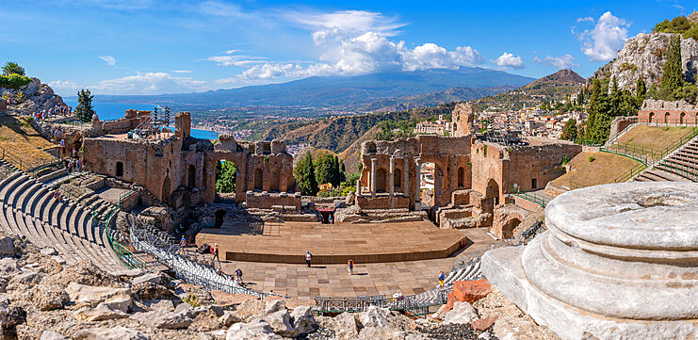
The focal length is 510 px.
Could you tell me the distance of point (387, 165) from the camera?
3507 cm

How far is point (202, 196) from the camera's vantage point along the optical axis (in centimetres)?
3276

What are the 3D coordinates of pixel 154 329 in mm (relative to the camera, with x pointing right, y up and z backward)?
(-2610, -2141, -6853)

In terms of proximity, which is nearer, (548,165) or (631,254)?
(631,254)

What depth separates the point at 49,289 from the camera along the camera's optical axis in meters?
7.84

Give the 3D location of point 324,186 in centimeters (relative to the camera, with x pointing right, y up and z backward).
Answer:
(-300, -196, -6227)

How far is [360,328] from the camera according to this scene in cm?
772

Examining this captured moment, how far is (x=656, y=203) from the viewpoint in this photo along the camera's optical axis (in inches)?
342

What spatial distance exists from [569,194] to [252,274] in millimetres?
15930

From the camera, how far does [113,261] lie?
56.7ft

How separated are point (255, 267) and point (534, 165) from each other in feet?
65.5

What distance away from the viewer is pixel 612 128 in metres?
43.2

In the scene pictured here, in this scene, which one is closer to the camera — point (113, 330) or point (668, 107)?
point (113, 330)

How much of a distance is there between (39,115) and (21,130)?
1136 centimetres

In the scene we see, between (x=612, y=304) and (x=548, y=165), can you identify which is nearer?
(x=612, y=304)

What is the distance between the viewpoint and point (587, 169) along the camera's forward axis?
108 ft

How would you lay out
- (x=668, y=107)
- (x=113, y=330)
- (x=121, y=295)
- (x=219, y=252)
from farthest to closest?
1. (x=668, y=107)
2. (x=219, y=252)
3. (x=121, y=295)
4. (x=113, y=330)

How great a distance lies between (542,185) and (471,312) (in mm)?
28245

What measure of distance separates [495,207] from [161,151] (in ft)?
66.6

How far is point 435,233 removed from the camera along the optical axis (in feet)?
97.5

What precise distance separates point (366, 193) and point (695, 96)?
4502 cm

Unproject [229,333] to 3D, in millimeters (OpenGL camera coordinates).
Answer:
(-1531, -2096, -6530)

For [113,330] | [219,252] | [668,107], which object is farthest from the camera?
[668,107]
